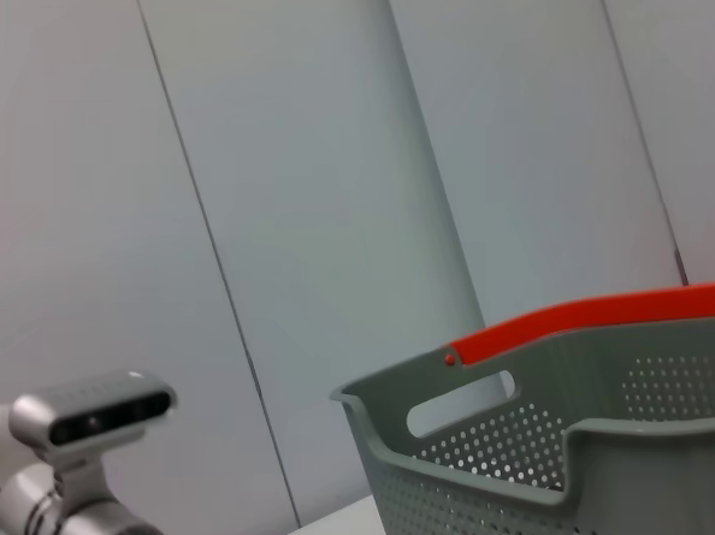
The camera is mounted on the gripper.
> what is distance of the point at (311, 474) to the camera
90.6 cm
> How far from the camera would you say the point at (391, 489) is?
48.8 cm
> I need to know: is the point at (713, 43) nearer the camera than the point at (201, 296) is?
Yes
